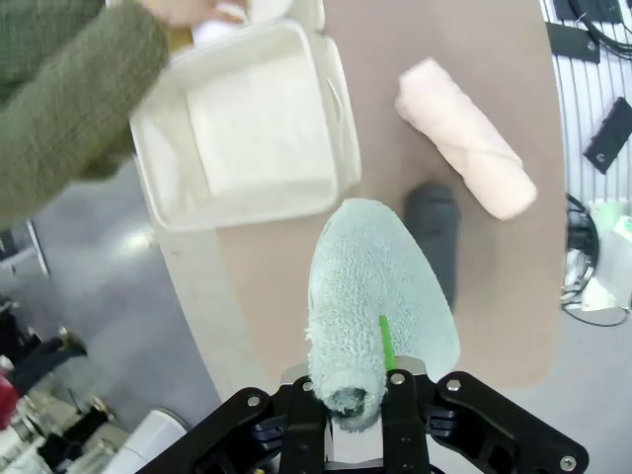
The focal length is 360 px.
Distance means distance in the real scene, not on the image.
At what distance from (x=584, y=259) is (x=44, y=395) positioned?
18.296 feet

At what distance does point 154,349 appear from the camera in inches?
89.60

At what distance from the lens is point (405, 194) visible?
51.7 cm

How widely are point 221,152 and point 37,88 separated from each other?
0.317m

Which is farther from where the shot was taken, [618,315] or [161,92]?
[618,315]

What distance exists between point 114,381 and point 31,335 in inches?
60.46

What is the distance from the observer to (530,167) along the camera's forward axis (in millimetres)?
445

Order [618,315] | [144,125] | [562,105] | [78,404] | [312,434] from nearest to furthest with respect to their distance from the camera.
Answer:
[312,434]
[144,125]
[562,105]
[618,315]
[78,404]

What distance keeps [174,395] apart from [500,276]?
8.564 ft

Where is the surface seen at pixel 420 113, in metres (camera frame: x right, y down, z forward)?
(0.129, -0.155, 0.404)

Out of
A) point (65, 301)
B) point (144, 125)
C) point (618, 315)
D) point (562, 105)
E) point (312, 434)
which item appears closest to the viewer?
point (312, 434)

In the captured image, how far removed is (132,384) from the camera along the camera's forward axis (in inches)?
102.05

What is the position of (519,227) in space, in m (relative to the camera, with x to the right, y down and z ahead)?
(0.311, -0.019, 0.481)

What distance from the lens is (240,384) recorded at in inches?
83.09

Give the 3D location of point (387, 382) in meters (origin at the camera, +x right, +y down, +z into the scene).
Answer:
(0.023, 0.045, 0.106)

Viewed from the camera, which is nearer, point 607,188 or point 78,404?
point 607,188

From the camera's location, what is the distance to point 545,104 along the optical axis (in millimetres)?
405

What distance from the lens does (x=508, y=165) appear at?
15.53 inches

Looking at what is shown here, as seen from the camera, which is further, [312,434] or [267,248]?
[267,248]

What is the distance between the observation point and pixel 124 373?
2.562 m

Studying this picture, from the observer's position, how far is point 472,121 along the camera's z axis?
15.28 inches

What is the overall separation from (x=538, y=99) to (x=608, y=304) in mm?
497

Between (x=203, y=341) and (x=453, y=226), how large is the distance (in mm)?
1922
